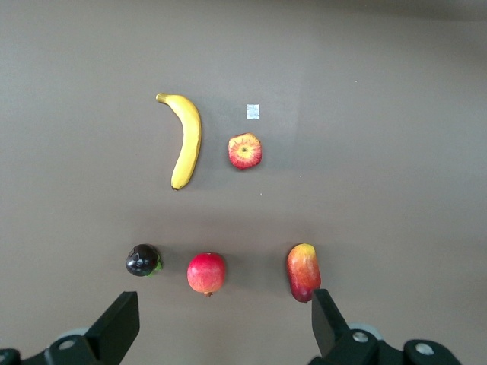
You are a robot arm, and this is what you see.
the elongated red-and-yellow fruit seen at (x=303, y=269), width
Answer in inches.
roughly 2.5 inches
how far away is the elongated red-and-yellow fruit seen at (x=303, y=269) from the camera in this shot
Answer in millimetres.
roughly 586 millimetres
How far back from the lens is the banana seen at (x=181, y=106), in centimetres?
roughly 56.2 centimetres
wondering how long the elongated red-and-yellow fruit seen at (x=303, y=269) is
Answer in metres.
roughly 0.114 metres
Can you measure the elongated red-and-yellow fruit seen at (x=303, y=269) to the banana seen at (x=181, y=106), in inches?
roughly 15.7 inches
